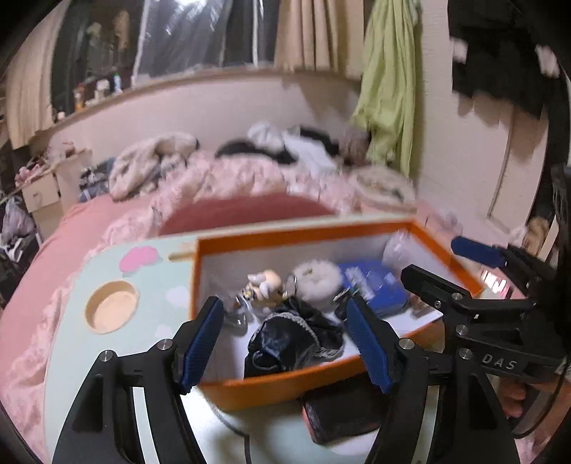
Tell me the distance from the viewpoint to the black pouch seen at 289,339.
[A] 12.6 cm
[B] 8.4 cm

[A]

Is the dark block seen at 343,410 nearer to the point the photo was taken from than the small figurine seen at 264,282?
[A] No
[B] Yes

[B]

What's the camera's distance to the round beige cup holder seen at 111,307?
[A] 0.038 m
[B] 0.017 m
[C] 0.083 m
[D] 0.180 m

[D]

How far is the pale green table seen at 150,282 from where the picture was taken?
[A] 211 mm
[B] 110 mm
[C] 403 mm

[A]

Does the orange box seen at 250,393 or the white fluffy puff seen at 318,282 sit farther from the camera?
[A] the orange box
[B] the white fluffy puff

[B]

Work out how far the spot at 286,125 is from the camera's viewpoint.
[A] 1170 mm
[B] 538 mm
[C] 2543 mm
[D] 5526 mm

[A]

